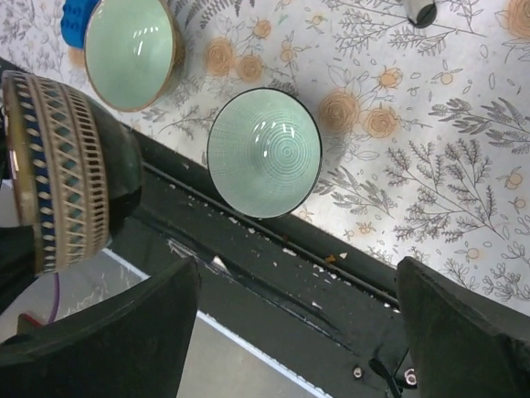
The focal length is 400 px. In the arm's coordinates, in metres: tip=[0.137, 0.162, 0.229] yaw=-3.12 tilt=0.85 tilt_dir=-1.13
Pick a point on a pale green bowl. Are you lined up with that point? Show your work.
Pale green bowl: pixel (132, 48)
Spot straight below the gripper: (406, 205)
Error right in the picture ≈ -0.287 m
Error up in the picture ≈ 0.163 m
Picture right, in the arm's axes = (cos(yaw), sin(yaw)) = (cos(-3.12), sin(-3.12)) = (-1.000, -0.022)
Picture up, in the arm's axes = (-sin(yaw), cos(yaw)) = (0.022, -1.000)
Move = error right × picture right + error up × picture up = -0.287 × (-1.000, -0.022) + 0.163 × (0.022, -1.000) = (0.291, -0.157) m
Goal = tip + move = (0.137, 0.162) + (0.291, -0.157) = (0.428, 0.005) m
Length of the move = √(0.291² + (-0.157)²) = 0.331 m
Lined up (within 0.02 m)? 0.331 ≥ 0.02, so no
